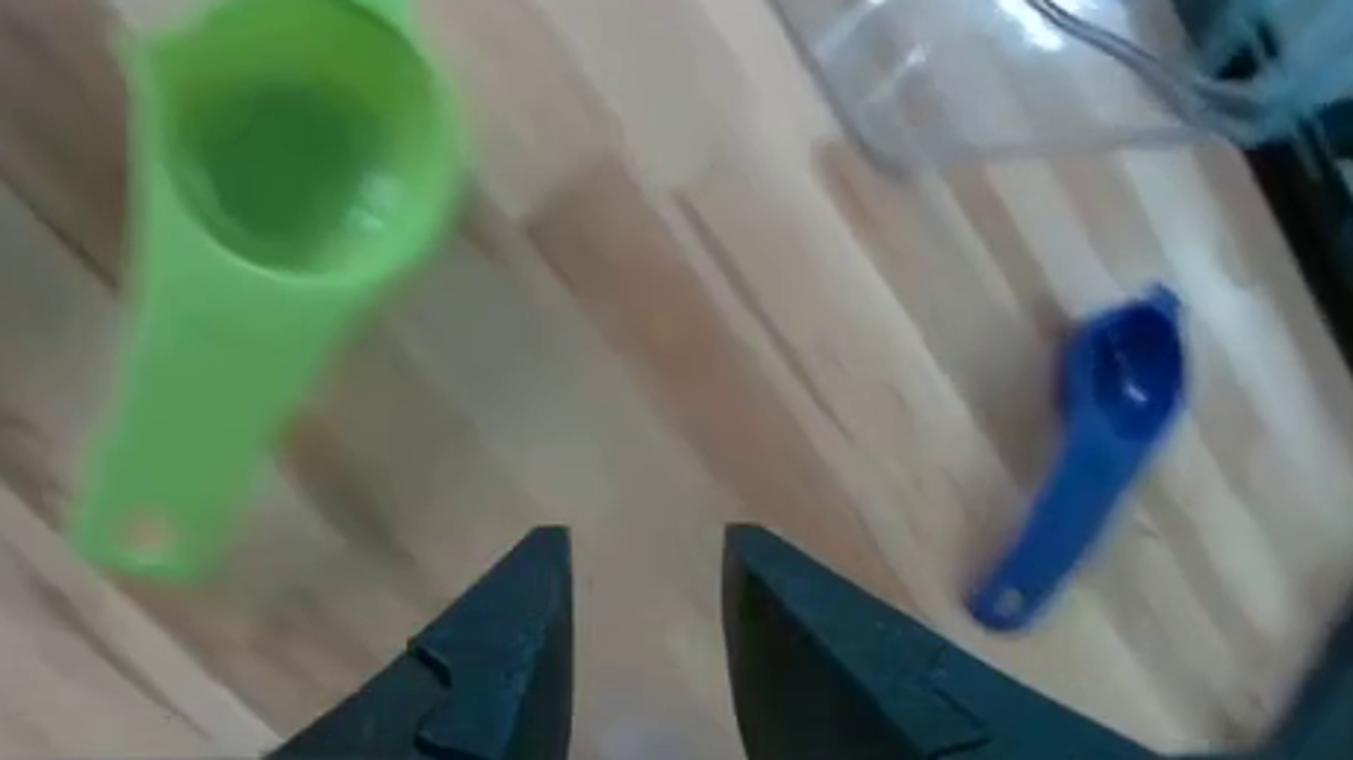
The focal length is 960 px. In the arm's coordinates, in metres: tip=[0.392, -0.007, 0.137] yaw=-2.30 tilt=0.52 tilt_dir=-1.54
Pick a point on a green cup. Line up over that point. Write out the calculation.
Green cup: pixel (290, 139)
Going straight down, the gripper lands at: (389, 467)
Gap right in the image ~ -0.026 m
Gap up in the image ~ 0.079 m
Image right, in the arm's axes = (cos(yaw), sin(yaw)) = (cos(-2.30), sin(-2.30)) = (-0.666, -0.746)
Image up, in the arm's axes = (-sin(yaw), cos(yaw)) = (0.746, -0.666)
Move = gap right * image right + gap up * image up = -0.026 * (-0.666, -0.746) + 0.079 * (0.746, -0.666) = (0.076, -0.033) m
Goal = tip + move = (0.392, -0.007) + (0.076, -0.033) = (0.468, -0.040) m
Length of the move = sqrt(0.076**2 + (-0.033)**2) = 0.083 m
Lined up before the move (within 0.02 m)? 0.083 >= 0.02, so no
